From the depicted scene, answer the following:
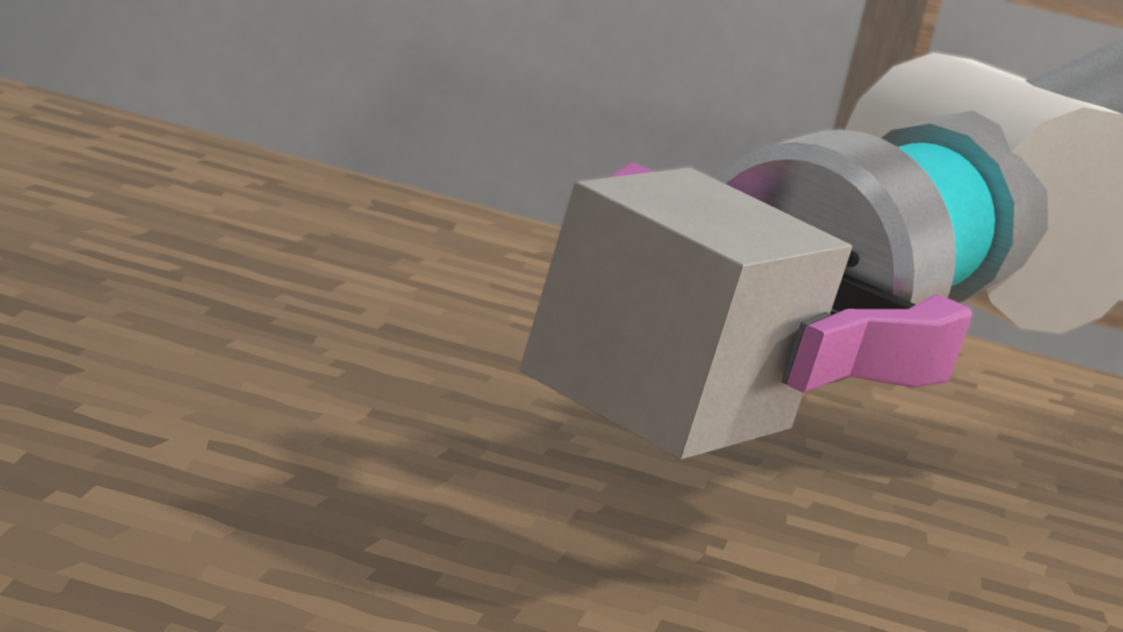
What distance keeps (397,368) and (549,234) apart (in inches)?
12.90

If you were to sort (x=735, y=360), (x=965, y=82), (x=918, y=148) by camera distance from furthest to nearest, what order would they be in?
1. (x=965, y=82)
2. (x=918, y=148)
3. (x=735, y=360)

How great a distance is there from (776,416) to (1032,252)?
0.209 meters

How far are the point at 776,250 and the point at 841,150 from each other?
9.5 cm

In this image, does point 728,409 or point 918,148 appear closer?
point 728,409

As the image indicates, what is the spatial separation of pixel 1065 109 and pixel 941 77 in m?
0.061

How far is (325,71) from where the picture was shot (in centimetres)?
432.0

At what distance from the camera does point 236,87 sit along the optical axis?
4.316 m

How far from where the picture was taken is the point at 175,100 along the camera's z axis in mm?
4315

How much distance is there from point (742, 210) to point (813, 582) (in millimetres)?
129

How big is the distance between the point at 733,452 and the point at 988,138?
0.465 ft

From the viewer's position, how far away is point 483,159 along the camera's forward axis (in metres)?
4.370

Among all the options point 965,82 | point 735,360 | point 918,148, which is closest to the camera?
point 735,360

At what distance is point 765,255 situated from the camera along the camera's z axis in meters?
0.728

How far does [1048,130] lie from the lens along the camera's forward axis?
3.056 ft

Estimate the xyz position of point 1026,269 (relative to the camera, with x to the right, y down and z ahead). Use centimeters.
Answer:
(16.1, -1.6, 94.5)

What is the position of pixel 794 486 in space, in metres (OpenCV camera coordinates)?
(0.080, 0.058, 0.931)

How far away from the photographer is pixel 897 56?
97.30 inches

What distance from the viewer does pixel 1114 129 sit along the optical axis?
94.5cm

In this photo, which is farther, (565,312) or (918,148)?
(918,148)

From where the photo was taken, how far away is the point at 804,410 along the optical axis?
1.048 meters

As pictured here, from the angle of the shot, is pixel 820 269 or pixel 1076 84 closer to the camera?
pixel 820 269

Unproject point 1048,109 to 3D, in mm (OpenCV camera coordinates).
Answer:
(168, -71, 939)
